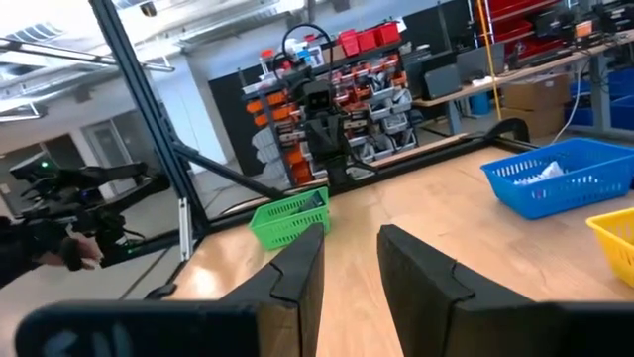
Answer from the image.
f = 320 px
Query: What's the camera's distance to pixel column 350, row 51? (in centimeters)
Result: about 220.3 cm
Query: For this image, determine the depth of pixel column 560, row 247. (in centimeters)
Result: about 35.8 cm
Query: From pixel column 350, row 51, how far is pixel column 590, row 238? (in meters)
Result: about 2.082 m
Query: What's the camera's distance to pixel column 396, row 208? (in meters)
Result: about 0.592 m
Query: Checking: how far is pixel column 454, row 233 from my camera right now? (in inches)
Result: about 17.9 in
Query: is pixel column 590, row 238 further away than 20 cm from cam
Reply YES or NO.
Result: YES
